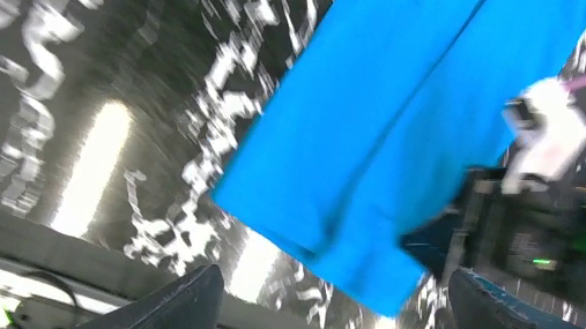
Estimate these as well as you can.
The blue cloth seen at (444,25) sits 34.7cm from the gripper's fingertips.
